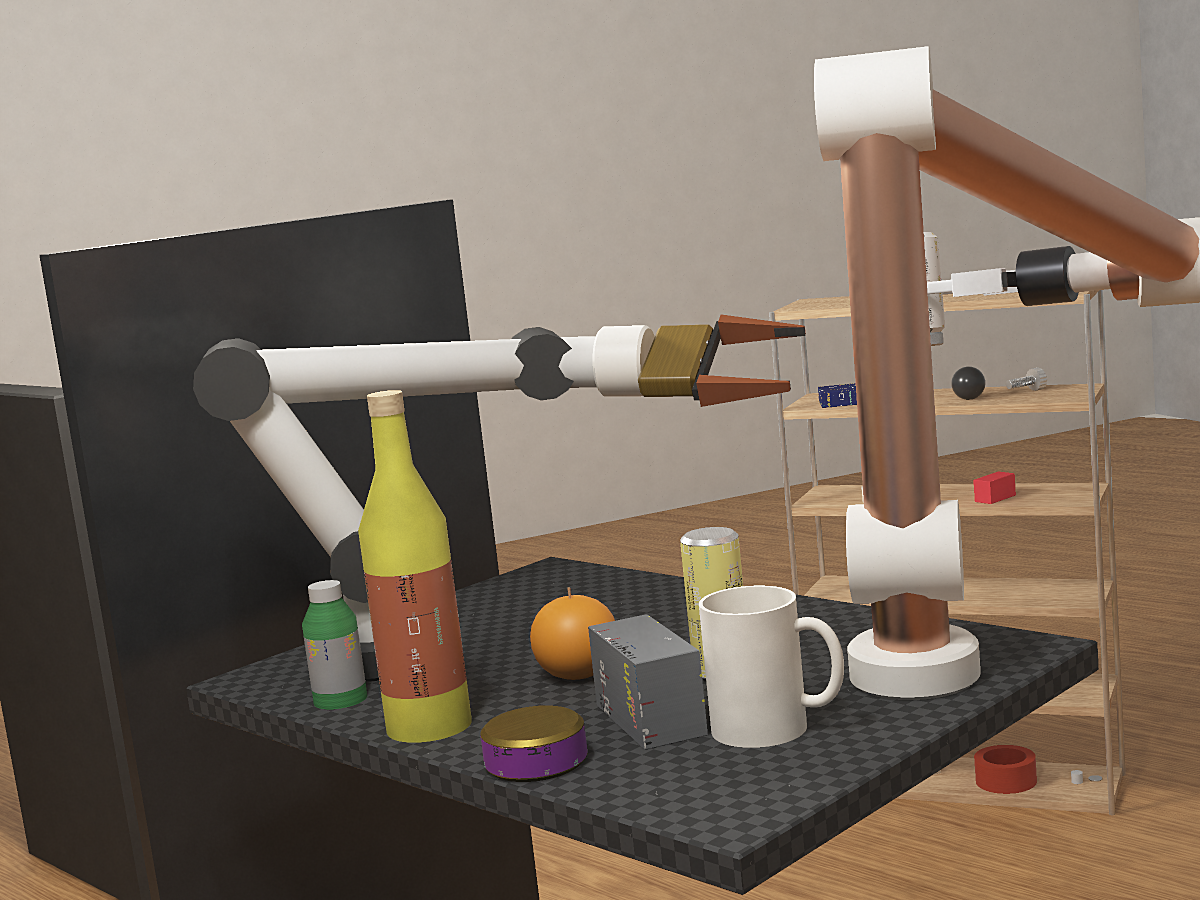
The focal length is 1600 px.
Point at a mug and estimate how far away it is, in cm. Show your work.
Pixel: (760, 665)
Edges: (766, 586), (782, 743)
Size in pixels = √((782 − 766)² + (743 − 586)²) = 158 px
Physical size ≈ 13.2 cm
Depth = focal length × physical size / size in pixels = 1600 × 13.2 / 158 = 133.7 cm
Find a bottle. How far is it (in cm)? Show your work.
Pixel: (333, 648)
Edges: (323, 581), (341, 707)
Size in pixels = √((341 − 323)² + (707 − 581)²) = 127 px
Physical size ≈ 12.0 cm
Depth = focal length × physical size / size in pixels = 1600 × 12.0 / 127 = 151.2 cm
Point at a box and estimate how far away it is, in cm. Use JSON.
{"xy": [648, 681], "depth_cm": 130.6}
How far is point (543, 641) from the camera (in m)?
1.477
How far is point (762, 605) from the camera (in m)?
1.348
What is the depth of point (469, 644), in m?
1.647
